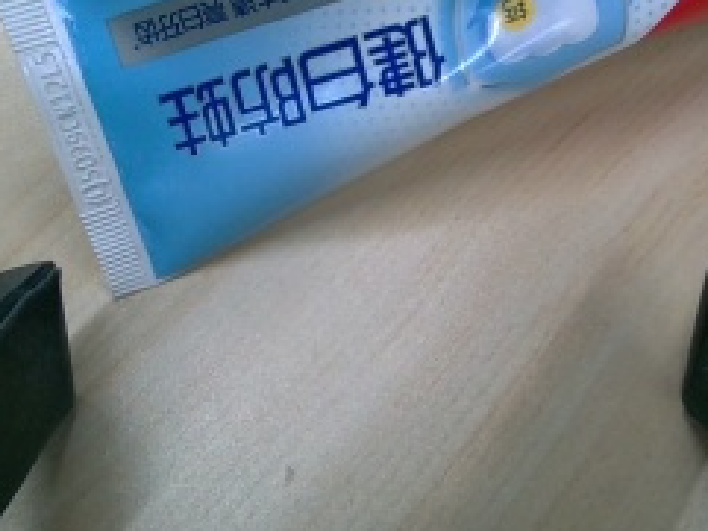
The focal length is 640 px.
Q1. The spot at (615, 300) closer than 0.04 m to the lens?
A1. No

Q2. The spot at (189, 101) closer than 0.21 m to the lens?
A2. Yes

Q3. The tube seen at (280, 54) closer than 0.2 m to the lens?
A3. Yes

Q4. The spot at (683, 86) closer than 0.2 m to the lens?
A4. Yes

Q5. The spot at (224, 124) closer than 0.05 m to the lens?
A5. No

